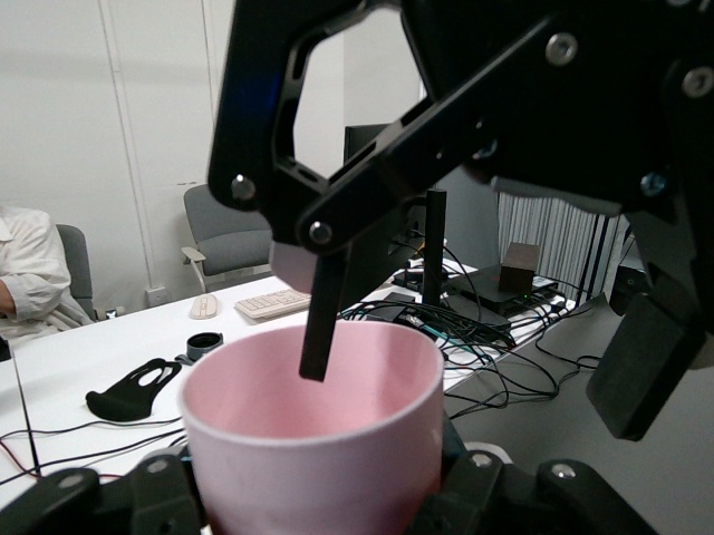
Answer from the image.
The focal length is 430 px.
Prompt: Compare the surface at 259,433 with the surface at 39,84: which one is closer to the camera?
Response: the surface at 259,433

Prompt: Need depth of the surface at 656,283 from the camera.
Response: 13.6 cm

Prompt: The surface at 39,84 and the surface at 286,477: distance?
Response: 212.9 cm

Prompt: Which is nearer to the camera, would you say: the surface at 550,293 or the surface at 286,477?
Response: the surface at 286,477

